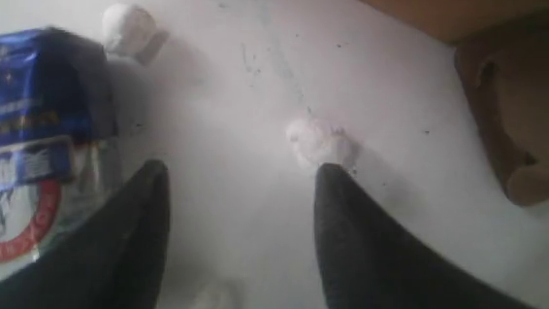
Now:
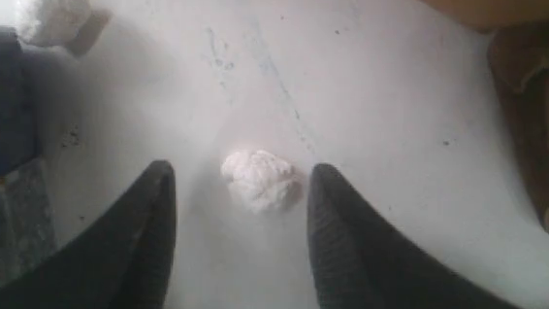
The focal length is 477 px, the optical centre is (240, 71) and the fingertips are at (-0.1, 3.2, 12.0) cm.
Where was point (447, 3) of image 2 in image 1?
[424, 22]
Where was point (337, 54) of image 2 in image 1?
[339, 62]
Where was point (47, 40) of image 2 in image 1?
[125, 50]
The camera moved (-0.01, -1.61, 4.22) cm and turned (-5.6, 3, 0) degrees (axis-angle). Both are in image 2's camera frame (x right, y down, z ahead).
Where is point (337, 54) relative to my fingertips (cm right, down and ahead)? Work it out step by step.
In image 1: (339, 62)
Lens distortion: small
Without the rotation = (339, 62) rotated by (5.6, -3, 0) degrees = (314, 15)
Parallax in y = 15 - 54 = -39 px
Pixels from centre = 15 - 71 = -56 px
Depth = (focal length * move down - pixels from centre * move ahead) / parallax = (477 * (-1.61) - (-56) * 4.22) / (-39) = (-767.97 - (-236.32)) / (-39) = -531.65 / (-39) = 13.6 cm
Right of the camera = (x - centre x) * depth / focal length = (337 - 240) * 13.6 / 477 = 2.8 cm
Down from the camera = (y - centre y) * depth / focal length = (54 - 71) * 13.6 / 477 = -0.5 cm
Offset = (right, down, depth) - fingertips = (2.8, -0.5, 13.6) - (-0.1, 3.2, 12.0) = (2.9, -3.7, 1.6) cm
Between the fingers? no
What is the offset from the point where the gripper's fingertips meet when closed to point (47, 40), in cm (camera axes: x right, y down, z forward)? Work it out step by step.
In image 1: (125, 50)
Lens distortion: small
Without the rotation = (125, 50) rotated by (5.6, -3, 0) degrees = (97, 2)
Parallax in x = 97 - 47 = 50 px
Pixels from centre = 97 - 240 = -143 px
Depth = (focal length * move right - pixels from centre * move ahead) / parallax = (477 * (-0.01) - (-143) * 4.22) / 50 = (-4.77 - (-603.46)) / 50 = 598.69 / 50 = 12.0 cm
Right of the camera = (x - centre x) * depth / focal length = (47 - 240) * 12.0 / 477 = -4.9 cm
Down from the camera = (y - centre y) * depth / focal length = (40 - 71) * 12.0 / 477 = -0.8 cm
Offset = (right, down, depth) - fingertips = (-4.9, -0.8, 12.0) - (-0.1, 3.2, 12.0) = (-4.8, -4.0, 0.0) cm
Between the fingers? no
